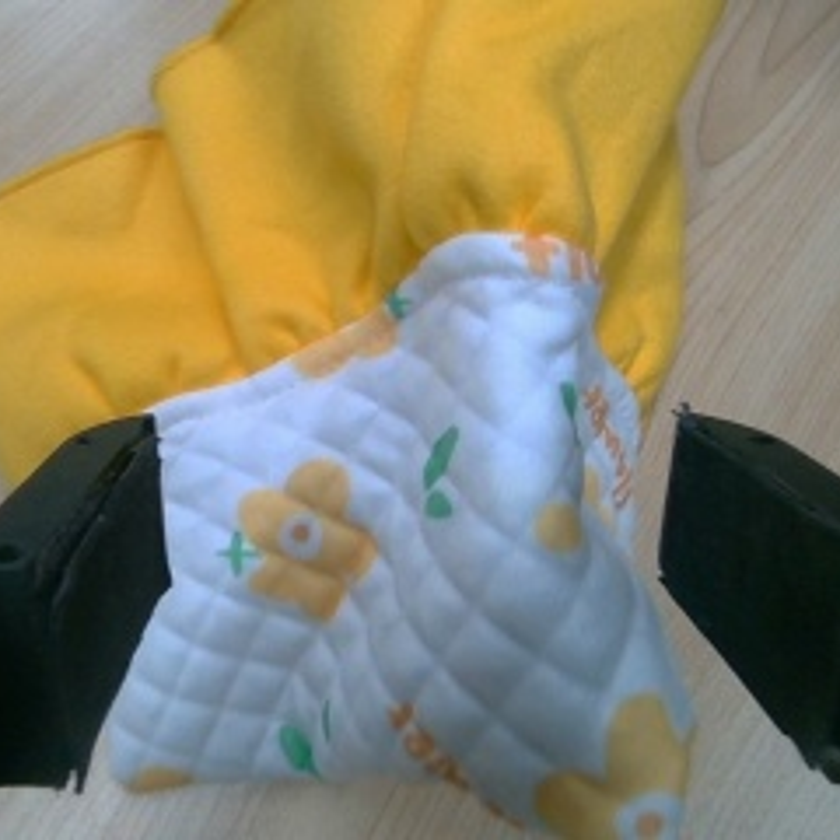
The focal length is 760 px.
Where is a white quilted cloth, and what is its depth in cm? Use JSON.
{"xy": [404, 631], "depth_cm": 11.8}
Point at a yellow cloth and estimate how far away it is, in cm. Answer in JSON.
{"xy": [383, 127], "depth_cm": 12.5}
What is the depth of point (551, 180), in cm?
10.8
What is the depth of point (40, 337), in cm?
16.0
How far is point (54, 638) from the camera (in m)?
0.068
